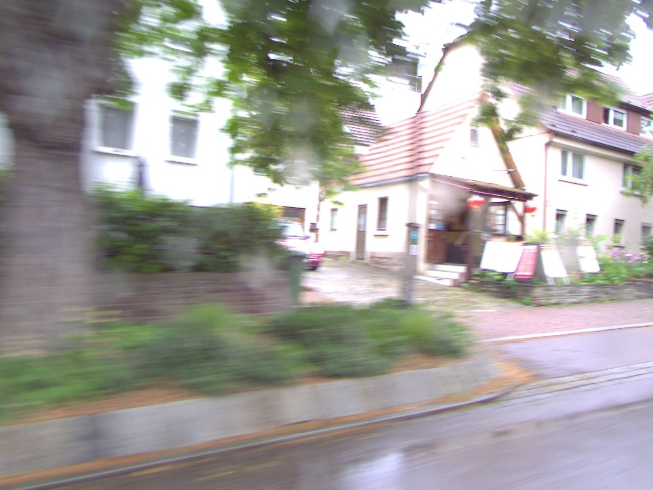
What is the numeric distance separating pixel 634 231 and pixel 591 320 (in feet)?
49.2

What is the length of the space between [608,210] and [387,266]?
10.8m

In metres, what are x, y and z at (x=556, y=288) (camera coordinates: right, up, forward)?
(5.84, -1.06, 13.11)

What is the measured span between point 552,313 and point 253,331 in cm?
728

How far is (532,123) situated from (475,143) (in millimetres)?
10305

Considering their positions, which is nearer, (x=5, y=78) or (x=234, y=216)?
(x=5, y=78)

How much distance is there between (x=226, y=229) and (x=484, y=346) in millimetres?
4427

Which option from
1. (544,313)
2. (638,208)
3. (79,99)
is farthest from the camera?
(638,208)

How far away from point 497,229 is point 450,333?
33.1 feet

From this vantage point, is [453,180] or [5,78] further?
[453,180]

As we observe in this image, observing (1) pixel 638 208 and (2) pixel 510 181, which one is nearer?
(2) pixel 510 181

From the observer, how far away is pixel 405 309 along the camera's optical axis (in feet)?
20.1

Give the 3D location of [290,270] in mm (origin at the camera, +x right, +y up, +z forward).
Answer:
(-679, -470, 9726)

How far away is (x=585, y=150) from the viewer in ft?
67.9

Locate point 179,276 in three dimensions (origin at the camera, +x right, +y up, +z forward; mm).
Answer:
(-2351, -478, 8108)

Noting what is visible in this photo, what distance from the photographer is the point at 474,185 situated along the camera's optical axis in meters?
14.8

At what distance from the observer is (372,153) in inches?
798

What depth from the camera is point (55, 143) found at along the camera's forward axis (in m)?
4.03

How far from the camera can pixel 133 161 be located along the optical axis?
9.73m

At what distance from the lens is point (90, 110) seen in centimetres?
450

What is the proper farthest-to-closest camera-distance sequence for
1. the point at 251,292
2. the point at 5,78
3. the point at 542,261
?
the point at 542,261 > the point at 251,292 > the point at 5,78

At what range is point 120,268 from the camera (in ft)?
25.7

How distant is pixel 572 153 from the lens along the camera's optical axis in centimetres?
2081
